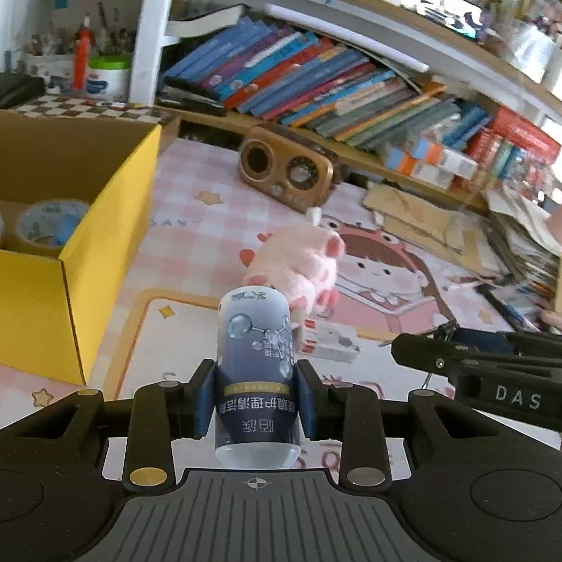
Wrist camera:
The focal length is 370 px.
Q1. Suppose the lens is sharp at the distance of the gold retro radio. Is the pink plush pig blurry from being in front of the focus or behind the focus?
A1. in front of the focus

Q2. Bucketing x into two bins where bin 0 is the right half, which does the yellow cardboard box at (x=29, y=313) fall in, column 1 or column 0?
A2. column 1

Q3. If this were one lens of a stereo pair, which would show the smaller disparity between left and right images: the pink plush pig or the gold retro radio?
A3. the gold retro radio

